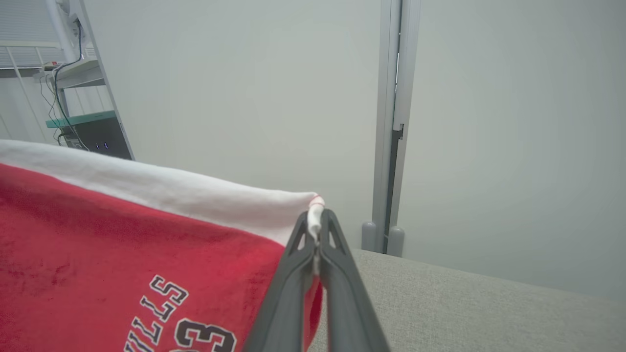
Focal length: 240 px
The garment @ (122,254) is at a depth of 0.137 m.
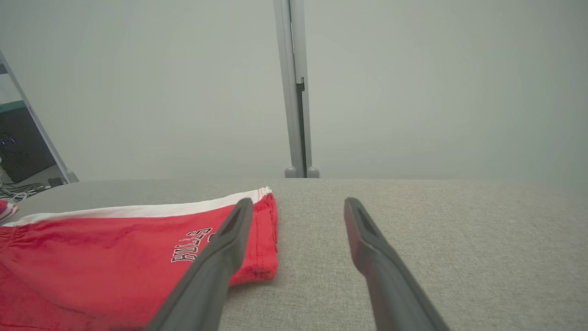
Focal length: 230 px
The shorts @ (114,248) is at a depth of 0.233 m.
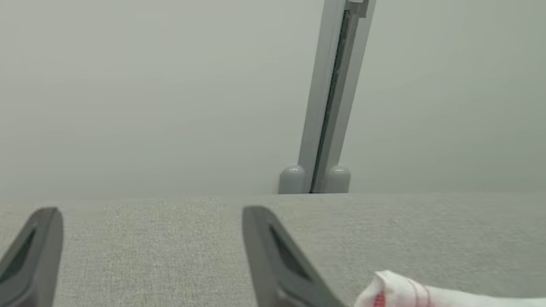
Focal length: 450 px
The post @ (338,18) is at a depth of 0.686 m.
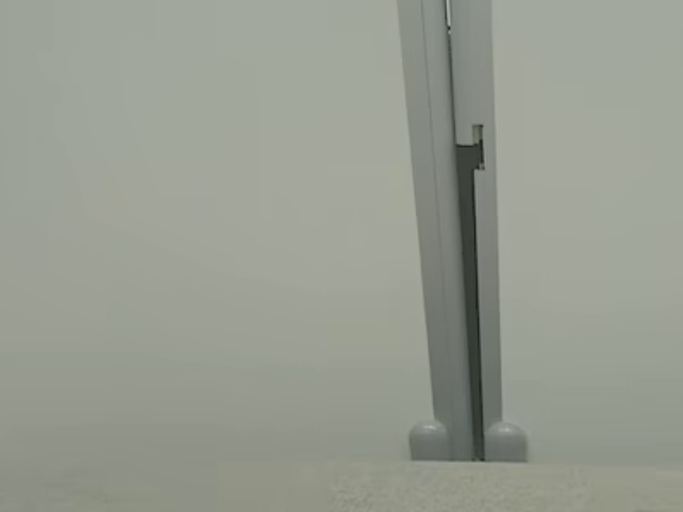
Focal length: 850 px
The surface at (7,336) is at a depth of 0.886 m.
